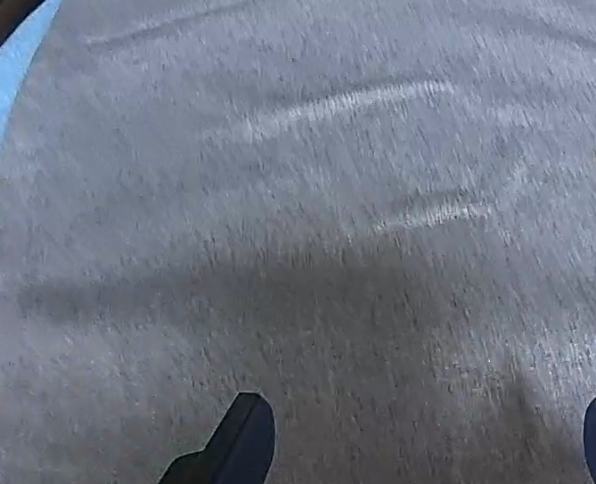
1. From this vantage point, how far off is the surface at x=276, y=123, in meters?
around 0.243m
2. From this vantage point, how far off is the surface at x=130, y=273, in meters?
around 0.215m
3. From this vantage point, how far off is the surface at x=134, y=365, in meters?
around 0.193m
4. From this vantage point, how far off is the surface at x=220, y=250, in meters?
around 0.213m
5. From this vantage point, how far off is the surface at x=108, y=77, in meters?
around 0.291m
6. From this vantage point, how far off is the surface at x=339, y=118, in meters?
around 0.238m
